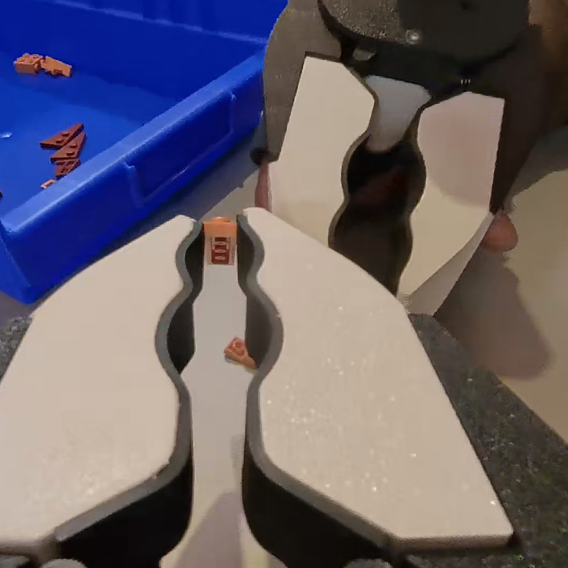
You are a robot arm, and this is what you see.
Comparing how far the point at x=445, y=208 and the bin at x=4, y=94 are from the camera, the farther is the bin at x=4, y=94.
The scene depth at the point at x=118, y=488 is 68 mm.
Comparing how far the point at x=359, y=109 and the point at x=525, y=336 are from the camera, the farther is the point at x=525, y=336.
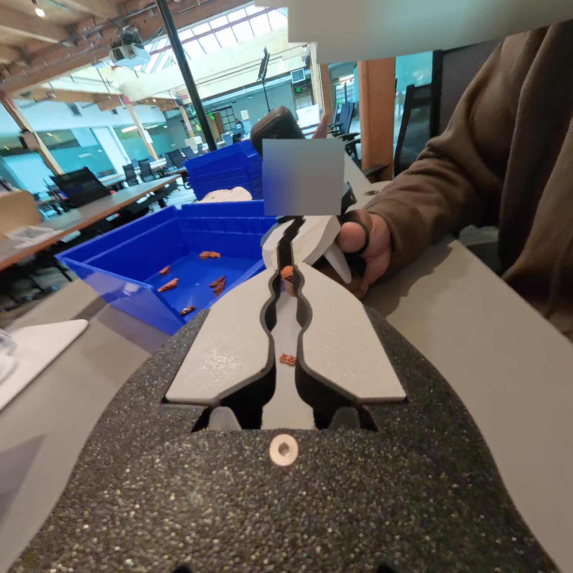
Comparing how far the blue bin at x=124, y=257 and the point at x=444, y=207 are from the camera, the farther is the blue bin at x=124, y=257.
The scene depth at the point at x=223, y=145 is 4890 mm.
Comparing how far the point at x=269, y=373 and the point at x=130, y=58 are from the camera, the farther is the point at x=130, y=58.
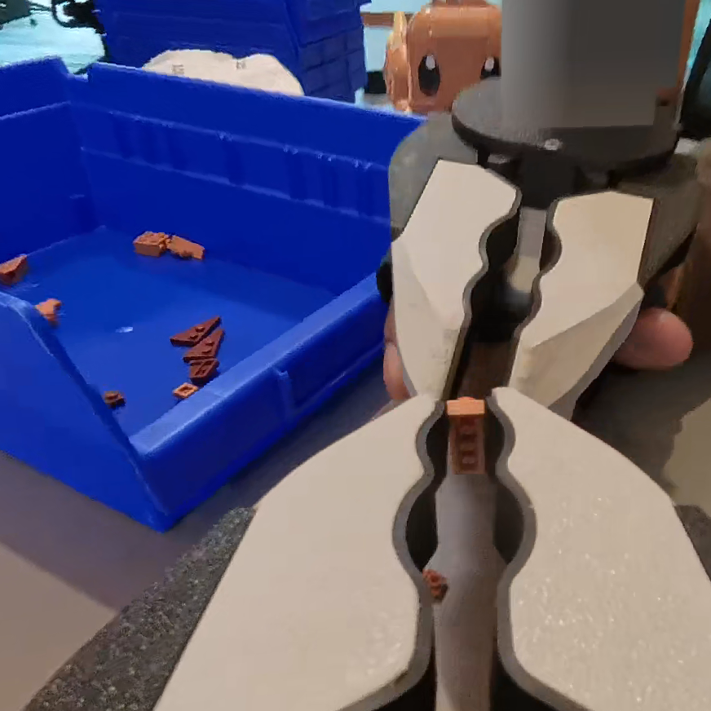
Comparing how far the small brown studded plate at x=466, y=442 and the point at x=4, y=70 are from the camera, the farther is the point at x=4, y=70.
The scene depth at the point at x=673, y=387 is 304 mm.
Comparing how far the point at x=531, y=590 and the point at x=483, y=512 are from the camera, the farther is the point at x=483, y=512.
